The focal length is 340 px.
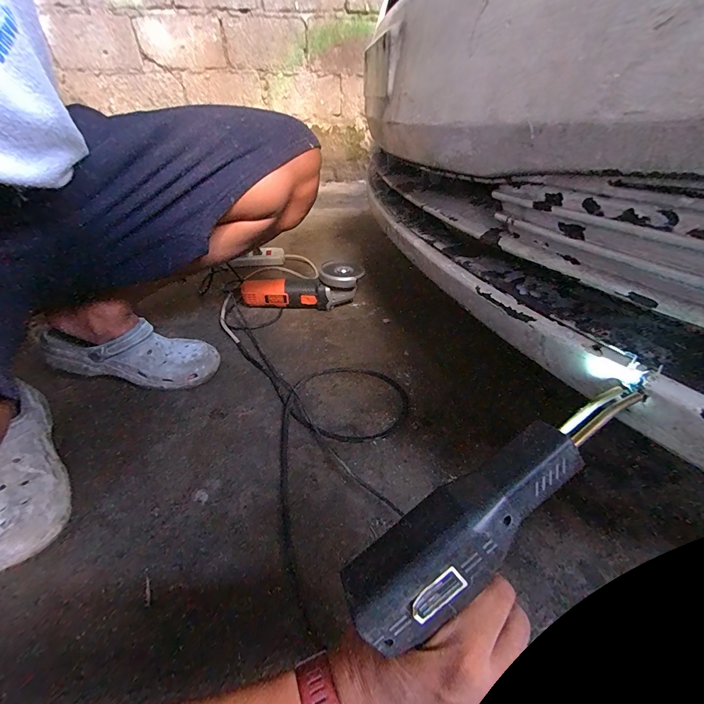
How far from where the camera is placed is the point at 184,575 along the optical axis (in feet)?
1.191

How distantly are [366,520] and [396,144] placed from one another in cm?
50.0

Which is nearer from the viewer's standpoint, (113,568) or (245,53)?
(113,568)

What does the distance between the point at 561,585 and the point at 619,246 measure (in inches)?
13.94

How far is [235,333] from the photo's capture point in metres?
0.716

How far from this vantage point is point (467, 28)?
0.279 meters

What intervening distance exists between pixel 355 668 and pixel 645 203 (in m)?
0.328

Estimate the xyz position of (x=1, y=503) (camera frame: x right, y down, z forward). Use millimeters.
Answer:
(-395, 171, 379)

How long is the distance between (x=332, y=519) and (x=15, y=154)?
1.436ft

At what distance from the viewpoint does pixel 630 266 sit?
219 mm

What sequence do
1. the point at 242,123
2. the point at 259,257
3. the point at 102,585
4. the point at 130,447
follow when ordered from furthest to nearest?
the point at 259,257 → the point at 130,447 → the point at 242,123 → the point at 102,585

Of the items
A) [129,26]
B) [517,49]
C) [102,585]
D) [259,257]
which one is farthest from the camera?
[129,26]

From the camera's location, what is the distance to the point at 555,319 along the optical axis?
0.273 m

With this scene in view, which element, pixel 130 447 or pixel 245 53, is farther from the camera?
pixel 245 53

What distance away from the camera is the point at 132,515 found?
1.376 ft

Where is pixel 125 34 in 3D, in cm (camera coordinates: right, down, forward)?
(-108.1, -151.9, 160.8)

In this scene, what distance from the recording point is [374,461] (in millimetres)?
481

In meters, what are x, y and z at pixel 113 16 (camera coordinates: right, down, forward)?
(-1.105, -1.557, 1.561)

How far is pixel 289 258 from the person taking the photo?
1041 mm

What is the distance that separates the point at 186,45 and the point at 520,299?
2.236 meters

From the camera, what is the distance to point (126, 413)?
0.549 meters

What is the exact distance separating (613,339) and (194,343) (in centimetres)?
62.9

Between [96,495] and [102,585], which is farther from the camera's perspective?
[96,495]
